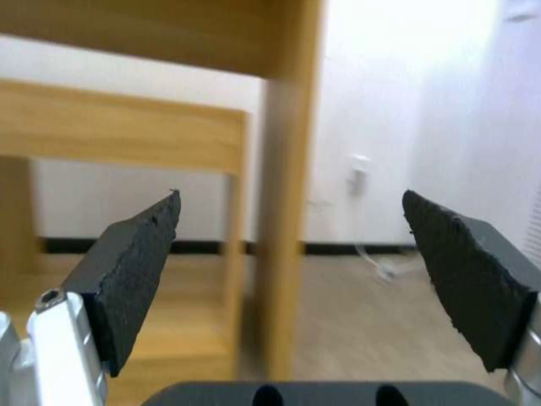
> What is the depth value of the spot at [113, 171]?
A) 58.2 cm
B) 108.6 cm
B)
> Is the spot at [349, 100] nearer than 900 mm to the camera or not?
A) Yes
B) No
B)
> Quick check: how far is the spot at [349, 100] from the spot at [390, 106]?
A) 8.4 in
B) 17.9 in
A)
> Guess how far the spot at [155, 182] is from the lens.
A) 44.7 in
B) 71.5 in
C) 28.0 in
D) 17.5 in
A)
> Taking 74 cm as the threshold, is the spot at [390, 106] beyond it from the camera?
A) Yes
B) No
A)
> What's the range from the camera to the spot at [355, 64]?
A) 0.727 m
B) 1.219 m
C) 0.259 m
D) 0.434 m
B)
